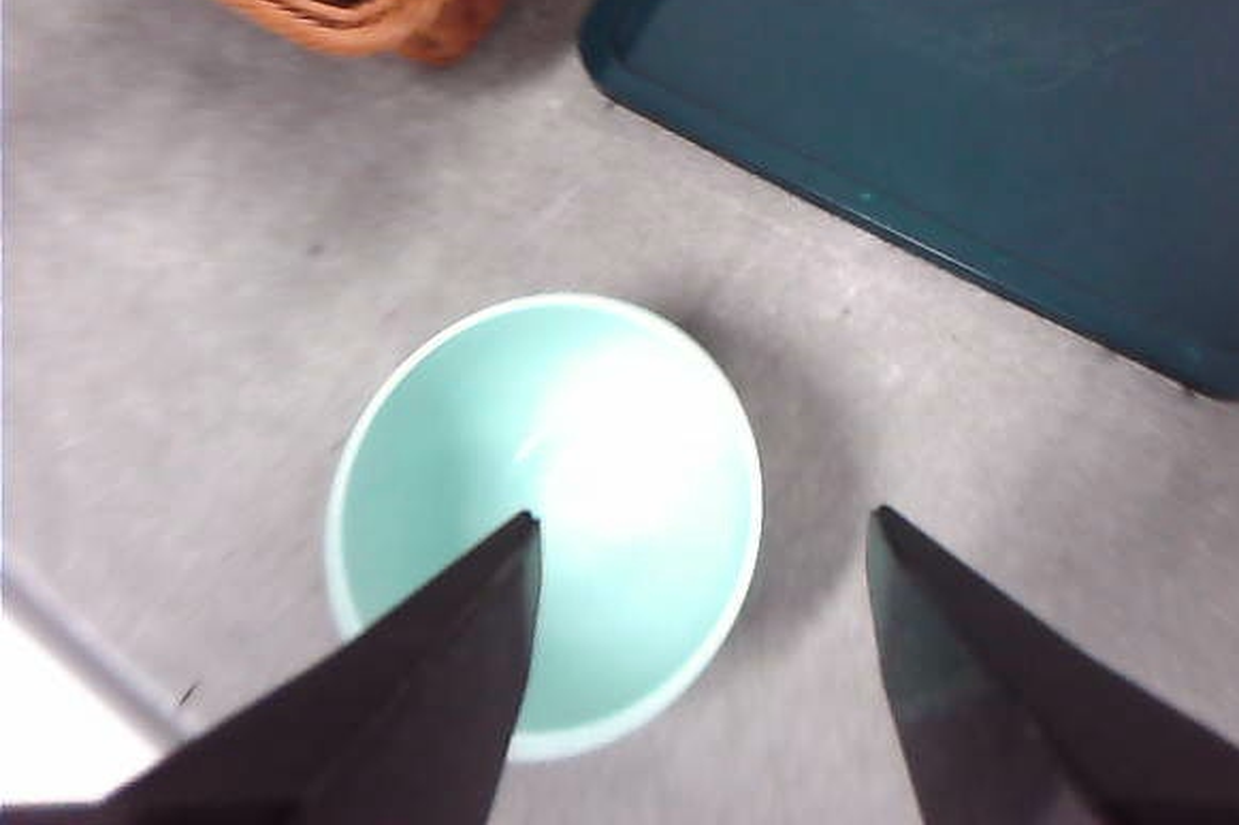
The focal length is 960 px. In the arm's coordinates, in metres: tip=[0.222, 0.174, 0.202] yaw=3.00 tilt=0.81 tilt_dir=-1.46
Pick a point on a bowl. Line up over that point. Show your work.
Bowl: pixel (576, 410)
Where the gripper would land: (848, 644)
Gap right in the image ≈ -0.084 m
Gap up in the image ≈ 0.072 m
Image right, in the arm's axes = (cos(yaw), sin(yaw)) = (cos(3.00), sin(3.00)) = (-0.990, 0.141)
Image up, in the arm's axes = (-sin(yaw), cos(yaw)) = (-0.141, -0.990)
Move = gap right · image right + gap up · image up = -0.084 · (-0.990, 0.141) + 0.072 · (-0.141, -0.990) = (0.073, -0.083) m
Goal = tip + move = (0.222, 0.174) + (0.073, -0.083) = (0.295, 0.091) m
Distance to move = √(0.073² + (-0.083)²) = 0.111 m
Lined up already (within 0.02 m)? 0.111 ≥ 0.02, so no
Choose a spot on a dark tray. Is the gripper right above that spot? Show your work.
Dark tray: pixel (1063, 62)
Where the gripper would land: (848, 644)
Gap right in the image ≈ 0.082 m
Gap up in the image ≈ 0.182 m
Image right, in the arm's axes = (cos(yaw), sin(yaw)) = (cos(3.00), sin(3.00)) = (-0.990, 0.141)
Image up, in the arm's axes = (-sin(yaw), cos(yaw)) = (-0.141, -0.990)
Move = gap right · image right + gap up · image up = 0.082 · (-0.990, 0.141) + 0.182 · (-0.141, -0.990) = (-0.107, -0.169) m
Goal = tip + move = (0.222, 0.174) + (-0.107, -0.169) = (0.115, 0.005) m
Distance to move = √((-0.107)² + (-0.169)²) = 0.200 m
Lined up (within 0.02 m)? 0.200 ≥ 0.02, so no
